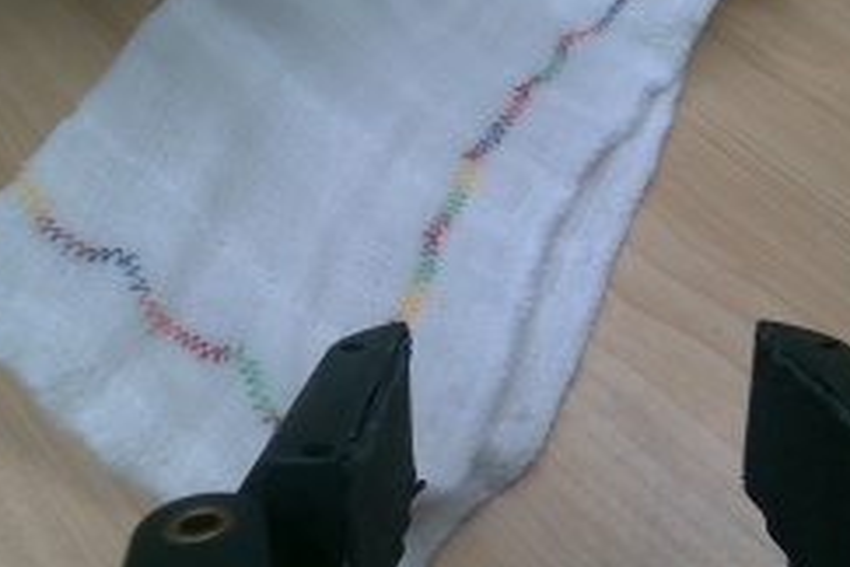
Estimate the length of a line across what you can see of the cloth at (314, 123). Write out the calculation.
Real span ≈ 14.4 cm
Edge pixels: (137, 33), (608, 273)
Span in the image = √((608 − 137)² + (273 − 33)²) = 529 px
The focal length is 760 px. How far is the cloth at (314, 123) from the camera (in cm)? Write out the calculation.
Distance from the camera = focal length × real span / span in the image = 760 × 14.4 / 529 = 20.7 cm
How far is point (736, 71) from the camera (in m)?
0.248
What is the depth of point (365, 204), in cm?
19.2
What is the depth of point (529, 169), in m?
0.205
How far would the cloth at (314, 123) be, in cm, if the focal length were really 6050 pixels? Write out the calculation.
Distance from the camera = focal length × real span / span in the image = 6050 × 14.4 / 529 = 164.7 cm
